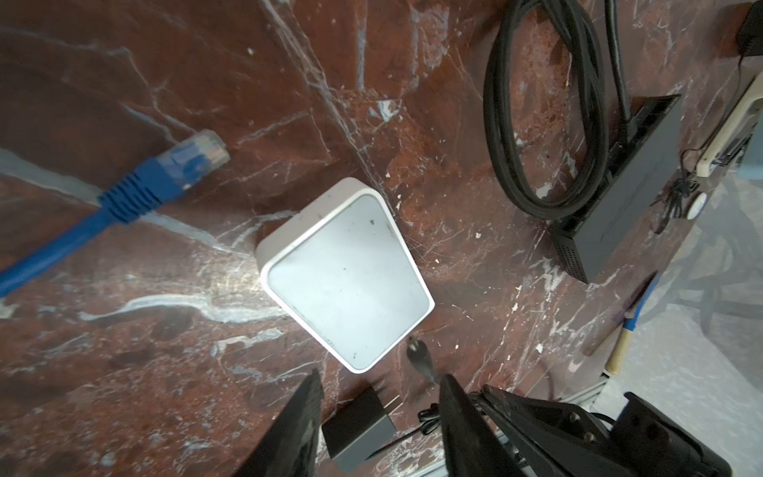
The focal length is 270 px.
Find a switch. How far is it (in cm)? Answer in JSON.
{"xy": [347, 272], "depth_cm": 14.1}
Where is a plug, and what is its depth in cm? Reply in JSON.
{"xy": [419, 357], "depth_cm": 24.3}
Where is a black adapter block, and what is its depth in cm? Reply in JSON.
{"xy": [357, 429], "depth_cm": 20.0}
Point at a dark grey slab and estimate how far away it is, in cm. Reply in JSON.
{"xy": [632, 186], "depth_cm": 26.6}
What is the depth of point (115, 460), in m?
0.142
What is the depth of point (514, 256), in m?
0.255
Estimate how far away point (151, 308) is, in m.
0.123
